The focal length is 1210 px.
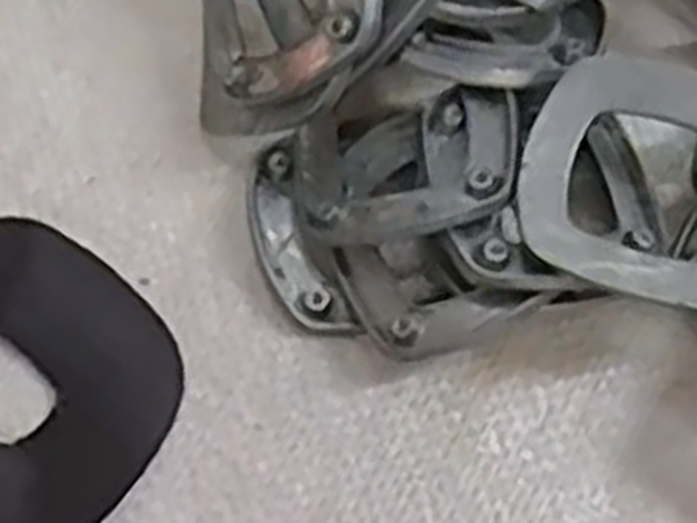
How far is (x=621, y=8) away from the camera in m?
0.334

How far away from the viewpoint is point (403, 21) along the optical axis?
27.6cm

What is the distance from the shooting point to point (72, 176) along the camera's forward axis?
0.317m

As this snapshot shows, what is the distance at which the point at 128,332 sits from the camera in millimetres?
301

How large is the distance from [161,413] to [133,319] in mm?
26

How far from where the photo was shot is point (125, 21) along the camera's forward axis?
13.16 inches

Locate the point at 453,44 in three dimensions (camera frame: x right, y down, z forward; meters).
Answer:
(0.026, -0.054, 0.298)

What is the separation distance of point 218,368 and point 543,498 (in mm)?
85

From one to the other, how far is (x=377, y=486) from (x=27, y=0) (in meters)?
0.165

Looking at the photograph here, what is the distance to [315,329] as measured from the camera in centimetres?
29.8

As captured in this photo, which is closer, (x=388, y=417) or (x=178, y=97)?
(x=388, y=417)

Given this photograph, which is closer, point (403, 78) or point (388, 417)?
point (388, 417)

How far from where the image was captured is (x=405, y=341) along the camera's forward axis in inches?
11.11

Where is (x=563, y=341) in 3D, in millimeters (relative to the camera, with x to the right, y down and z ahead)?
(54, 20, 301)

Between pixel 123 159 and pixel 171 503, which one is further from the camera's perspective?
pixel 123 159

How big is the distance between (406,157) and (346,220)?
0.026 metres

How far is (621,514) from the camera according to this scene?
286mm

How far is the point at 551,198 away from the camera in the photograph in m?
0.280

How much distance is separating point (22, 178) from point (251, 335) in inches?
2.91

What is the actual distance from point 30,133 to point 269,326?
0.085 meters

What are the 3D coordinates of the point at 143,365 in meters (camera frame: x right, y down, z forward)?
(-0.050, 0.025, 0.297)
